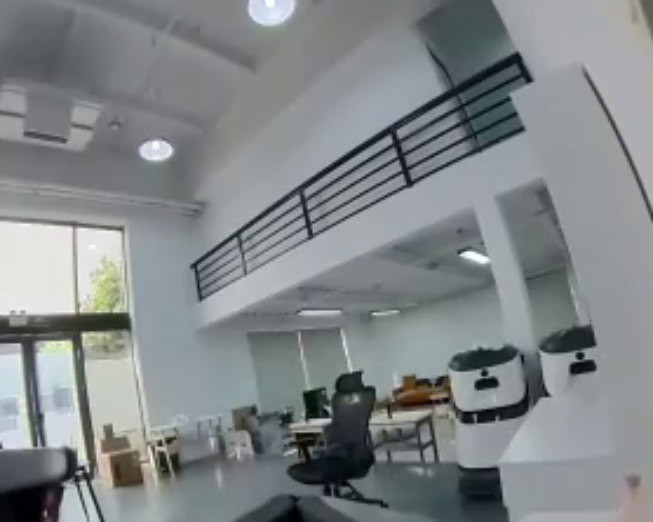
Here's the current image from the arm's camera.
Range to the surface at [15, 208], in m? 4.68
Estimate the distance from the camera to the surface at [362, 132]. Use m. 4.43
Compared to the surface at [597, 426], how much farther from the lens is the surface at [254, 8], in m? 2.51
From the viewpoint of this shot, is the surface at [339, 71] under 2.1 m away? No.
How far is the surface at [517, 123] from where the picture was taken, in m? 3.28
How far away from the viewer does the surface at [142, 245] sit, in m? 5.97
Taking depth into account, what's the distance between the surface at [339, 71] and the surface at [517, 123], in m? 2.51
How distant is the surface at [15, 208] from the surface at [142, 245], in m? 2.29
